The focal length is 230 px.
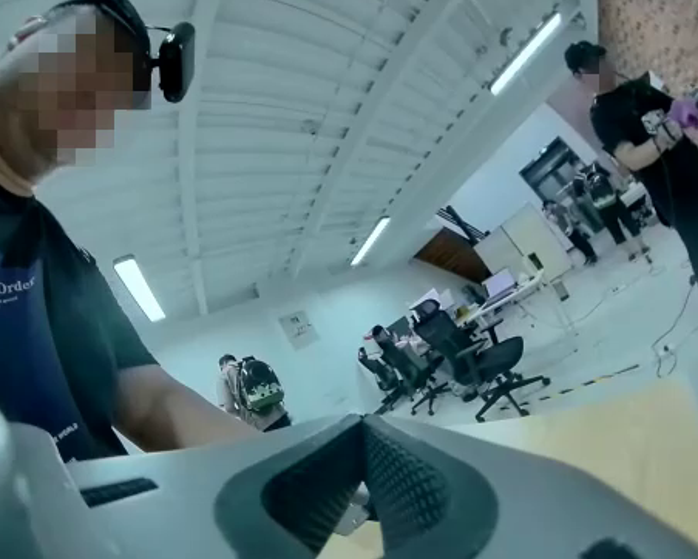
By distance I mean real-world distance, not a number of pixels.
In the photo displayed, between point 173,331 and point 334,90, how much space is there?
3.537m

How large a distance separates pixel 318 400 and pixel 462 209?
257.47 inches

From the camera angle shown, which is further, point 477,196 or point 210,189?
point 477,196

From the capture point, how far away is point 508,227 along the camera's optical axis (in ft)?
15.397

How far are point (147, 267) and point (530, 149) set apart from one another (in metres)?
9.449

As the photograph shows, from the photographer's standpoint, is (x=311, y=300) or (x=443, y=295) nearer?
(x=443, y=295)

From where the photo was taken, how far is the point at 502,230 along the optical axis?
477.8cm

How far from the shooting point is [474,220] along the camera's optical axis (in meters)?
6.439

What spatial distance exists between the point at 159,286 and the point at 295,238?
1908 millimetres

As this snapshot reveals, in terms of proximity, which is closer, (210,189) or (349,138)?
(210,189)

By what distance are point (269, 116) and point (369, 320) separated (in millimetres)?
3484

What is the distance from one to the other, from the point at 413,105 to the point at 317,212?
5.388ft

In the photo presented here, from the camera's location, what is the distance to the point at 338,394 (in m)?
3.315

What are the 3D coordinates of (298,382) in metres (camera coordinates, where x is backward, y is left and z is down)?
(-3.209, 0.753, 1.497)

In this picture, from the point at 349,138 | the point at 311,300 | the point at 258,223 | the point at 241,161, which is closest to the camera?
the point at 241,161

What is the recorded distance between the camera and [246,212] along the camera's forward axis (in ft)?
7.983

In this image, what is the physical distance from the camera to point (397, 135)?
2.529m

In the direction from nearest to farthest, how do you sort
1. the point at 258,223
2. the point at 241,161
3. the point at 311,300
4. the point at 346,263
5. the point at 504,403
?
the point at 504,403, the point at 241,161, the point at 258,223, the point at 311,300, the point at 346,263

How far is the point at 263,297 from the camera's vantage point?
375.2cm

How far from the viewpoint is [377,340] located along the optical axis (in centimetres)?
262.9

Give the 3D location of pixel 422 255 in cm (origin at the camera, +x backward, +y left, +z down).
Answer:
(-554.0, -176.8, -60.2)

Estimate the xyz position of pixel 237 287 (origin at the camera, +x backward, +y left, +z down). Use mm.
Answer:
(-3614, 1809, 110)

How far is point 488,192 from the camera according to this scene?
608.0cm
